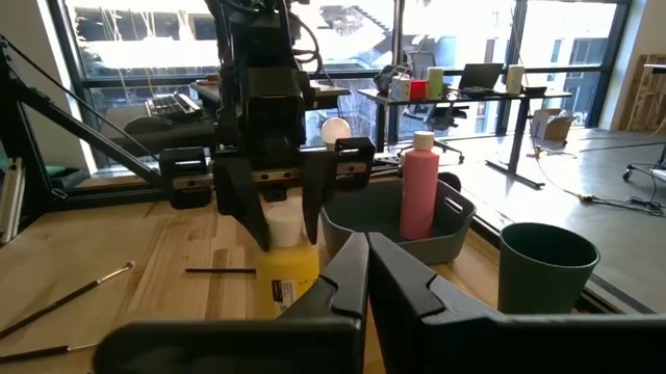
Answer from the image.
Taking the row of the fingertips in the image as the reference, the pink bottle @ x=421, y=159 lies above it.
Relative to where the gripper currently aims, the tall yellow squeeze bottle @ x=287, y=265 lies 48 millimetres left and 83 millimetres down.
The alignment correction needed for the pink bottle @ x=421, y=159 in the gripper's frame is 103 millimetres right and 75 millimetres down.
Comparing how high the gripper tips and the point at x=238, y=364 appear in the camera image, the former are higher.
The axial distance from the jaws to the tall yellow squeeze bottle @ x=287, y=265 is 111 millimetres.
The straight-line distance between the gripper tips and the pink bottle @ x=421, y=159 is 380 millimetres.
